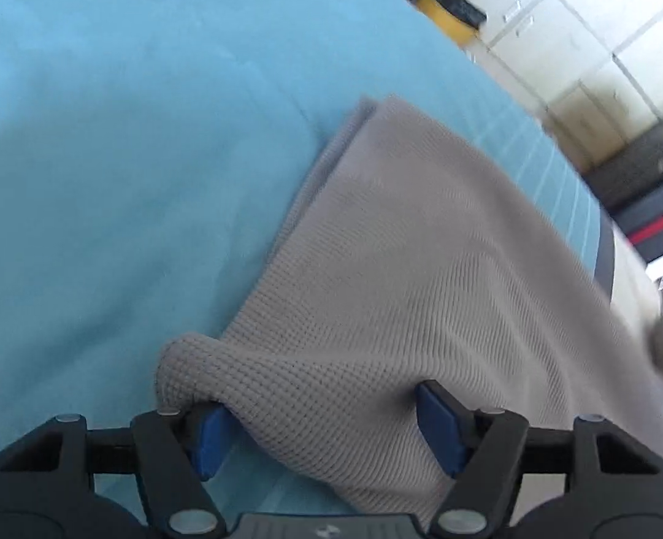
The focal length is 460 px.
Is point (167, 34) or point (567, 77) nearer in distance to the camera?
point (167, 34)

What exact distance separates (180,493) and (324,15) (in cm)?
40.5

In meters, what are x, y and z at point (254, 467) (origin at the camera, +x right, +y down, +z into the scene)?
(-0.028, 0.073, 0.156)

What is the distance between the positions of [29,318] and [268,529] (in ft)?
0.444

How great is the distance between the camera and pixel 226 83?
0.262 meters

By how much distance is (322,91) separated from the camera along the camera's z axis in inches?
11.98

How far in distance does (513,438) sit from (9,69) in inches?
10.86

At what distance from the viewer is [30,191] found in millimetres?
166

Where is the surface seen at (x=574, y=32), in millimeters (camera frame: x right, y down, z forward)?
(892, -883, 1360)

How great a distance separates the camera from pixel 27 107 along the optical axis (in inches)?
7.22

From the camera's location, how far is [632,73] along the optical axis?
53.44 inches

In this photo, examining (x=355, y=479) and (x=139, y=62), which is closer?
(x=355, y=479)

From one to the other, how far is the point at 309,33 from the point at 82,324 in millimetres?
294

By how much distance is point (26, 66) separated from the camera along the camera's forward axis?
19.4 centimetres

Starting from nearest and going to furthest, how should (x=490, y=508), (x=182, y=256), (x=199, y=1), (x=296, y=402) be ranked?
(x=490, y=508) < (x=296, y=402) < (x=182, y=256) < (x=199, y=1)

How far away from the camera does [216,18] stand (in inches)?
11.62

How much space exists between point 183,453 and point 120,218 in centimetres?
13.5

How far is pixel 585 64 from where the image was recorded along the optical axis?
142.6 centimetres

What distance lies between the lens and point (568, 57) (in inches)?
56.52

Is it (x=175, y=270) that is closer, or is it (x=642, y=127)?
(x=175, y=270)

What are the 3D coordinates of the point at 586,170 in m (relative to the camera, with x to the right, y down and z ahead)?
(1.082, -0.432, 1.717)

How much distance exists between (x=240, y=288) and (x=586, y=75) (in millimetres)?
1783

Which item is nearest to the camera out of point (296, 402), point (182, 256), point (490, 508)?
point (490, 508)
